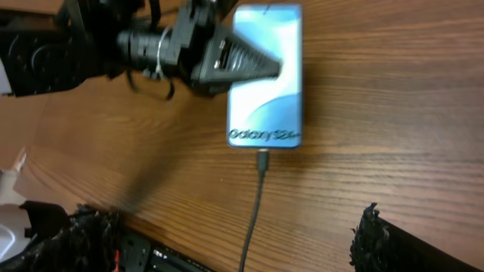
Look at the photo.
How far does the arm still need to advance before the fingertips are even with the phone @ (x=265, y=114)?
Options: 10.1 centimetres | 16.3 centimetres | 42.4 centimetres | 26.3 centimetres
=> 16.3 centimetres
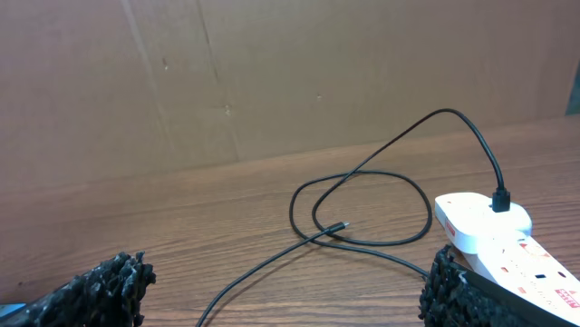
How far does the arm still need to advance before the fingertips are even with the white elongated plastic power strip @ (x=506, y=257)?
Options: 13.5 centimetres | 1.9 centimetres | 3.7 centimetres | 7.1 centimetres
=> 13.5 centimetres
